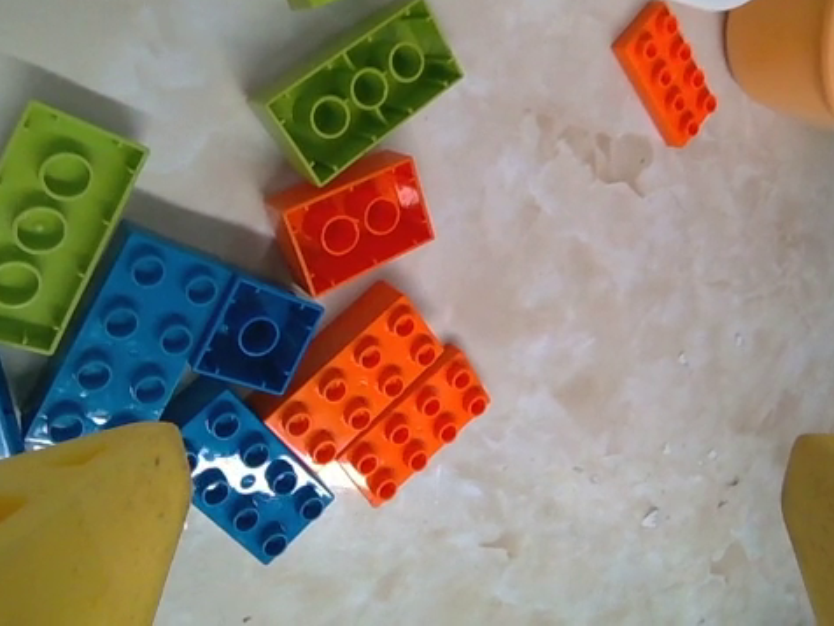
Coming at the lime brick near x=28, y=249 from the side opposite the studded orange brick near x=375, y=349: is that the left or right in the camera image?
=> left
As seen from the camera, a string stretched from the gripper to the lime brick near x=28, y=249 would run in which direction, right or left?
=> left
